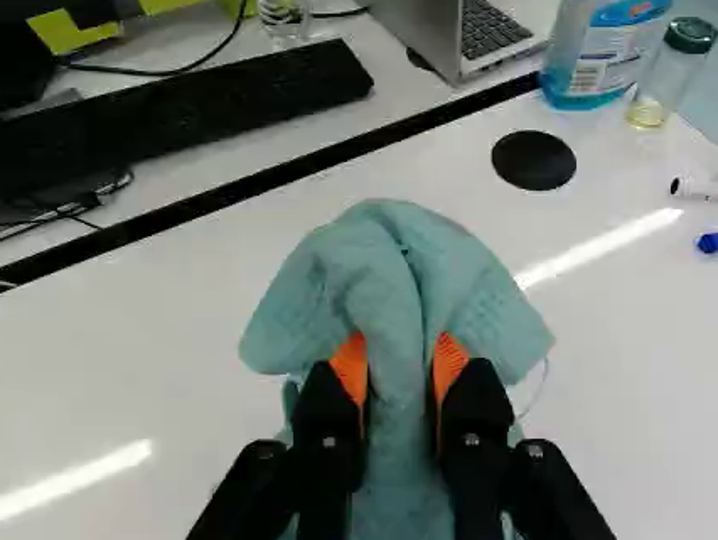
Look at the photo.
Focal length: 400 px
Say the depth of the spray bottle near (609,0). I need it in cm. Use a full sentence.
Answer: The depth of the spray bottle near (609,0) is 36.2 cm.
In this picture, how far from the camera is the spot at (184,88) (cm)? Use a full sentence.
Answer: From where the picture was taken, the spot at (184,88) is about 49.5 cm away.
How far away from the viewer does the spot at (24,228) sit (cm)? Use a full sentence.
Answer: The range from the camera to the spot at (24,228) is 43.7 cm.
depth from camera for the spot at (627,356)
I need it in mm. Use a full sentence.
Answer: The spot at (627,356) lies at roughly 307 mm from the camera.
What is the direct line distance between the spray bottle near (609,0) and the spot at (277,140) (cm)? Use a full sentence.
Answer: Measured in 3D, the distance from the spray bottle near (609,0) to the spot at (277,140) is 36.4 cm.
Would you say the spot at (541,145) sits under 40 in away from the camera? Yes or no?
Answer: yes
